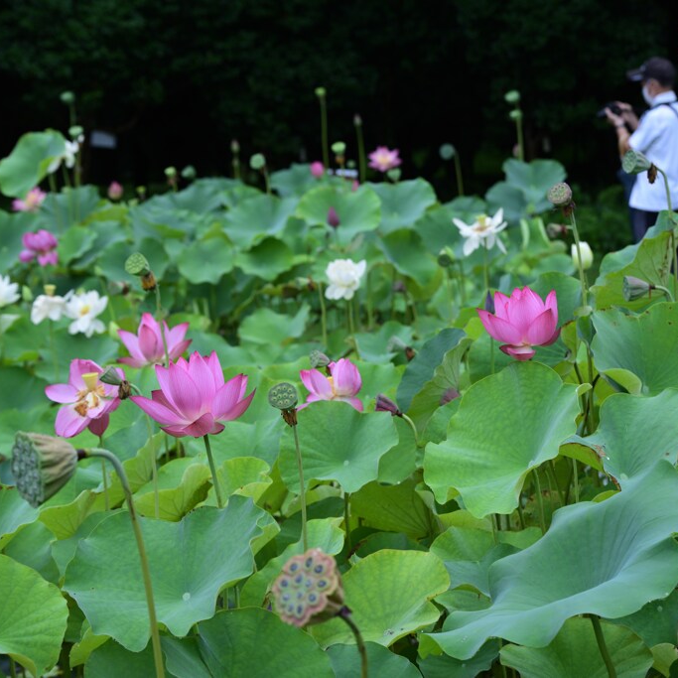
The lotus seed pod @ 308,590 has a depth from the camera of 214 cm.
Relative to the camera, the large green lotus leaf @ 587,565 sits at a depth of 253 cm.
The camera sees point 610,320 at a depth of 324 cm.
The distance between the lens and point 192,393 is 276 cm.
The estimated depth of point 661,510 from the camera is 247 cm.
